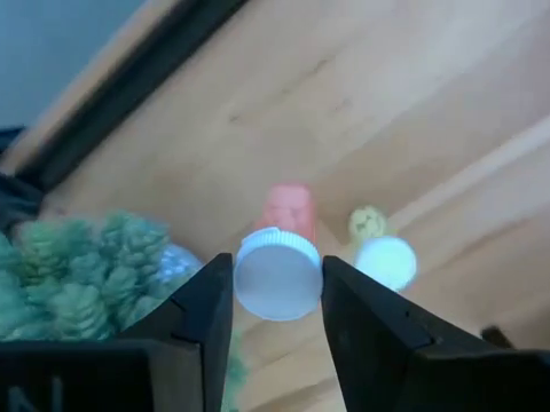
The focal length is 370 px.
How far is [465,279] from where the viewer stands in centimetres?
24.3

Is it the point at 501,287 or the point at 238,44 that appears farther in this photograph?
the point at 501,287

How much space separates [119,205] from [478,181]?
22.8 cm

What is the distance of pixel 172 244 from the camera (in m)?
0.244

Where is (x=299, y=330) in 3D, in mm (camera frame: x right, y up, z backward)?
(17, -89, -266)

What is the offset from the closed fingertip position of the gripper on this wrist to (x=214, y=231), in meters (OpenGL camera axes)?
(-0.043, 0.003, -0.139)

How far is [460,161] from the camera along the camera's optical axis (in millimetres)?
221

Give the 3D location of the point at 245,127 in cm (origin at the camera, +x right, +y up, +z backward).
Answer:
(-1.8, 4.8, -22.6)

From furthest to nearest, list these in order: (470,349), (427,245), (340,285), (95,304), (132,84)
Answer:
(427,245) > (132,84) > (95,304) > (340,285) > (470,349)

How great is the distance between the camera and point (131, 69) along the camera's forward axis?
206 millimetres

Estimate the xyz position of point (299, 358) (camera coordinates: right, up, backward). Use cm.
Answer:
(1.8, -11.3, -27.4)

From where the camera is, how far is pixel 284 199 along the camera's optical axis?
155mm

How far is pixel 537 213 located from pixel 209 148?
7.83 inches

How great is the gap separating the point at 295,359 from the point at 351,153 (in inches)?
6.16

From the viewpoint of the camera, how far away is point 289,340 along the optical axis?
269 mm

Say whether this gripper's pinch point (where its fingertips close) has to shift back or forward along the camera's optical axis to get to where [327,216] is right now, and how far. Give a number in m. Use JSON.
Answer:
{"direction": "forward", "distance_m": 0.129}

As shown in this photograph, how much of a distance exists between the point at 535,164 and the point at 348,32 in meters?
0.128

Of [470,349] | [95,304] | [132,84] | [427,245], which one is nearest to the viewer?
[470,349]

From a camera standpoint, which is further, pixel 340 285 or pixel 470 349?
pixel 340 285

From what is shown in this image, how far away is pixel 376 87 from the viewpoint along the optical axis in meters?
0.213

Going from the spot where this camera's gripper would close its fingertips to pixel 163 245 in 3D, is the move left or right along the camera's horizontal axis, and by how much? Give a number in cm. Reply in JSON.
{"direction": "left", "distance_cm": 5.7}

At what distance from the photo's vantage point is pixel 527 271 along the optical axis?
0.237 m

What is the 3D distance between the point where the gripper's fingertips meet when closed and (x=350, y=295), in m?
0.033

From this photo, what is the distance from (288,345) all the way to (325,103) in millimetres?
171

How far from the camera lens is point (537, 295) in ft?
0.790

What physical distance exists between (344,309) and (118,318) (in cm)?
11.1

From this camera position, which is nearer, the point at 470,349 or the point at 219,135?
the point at 470,349
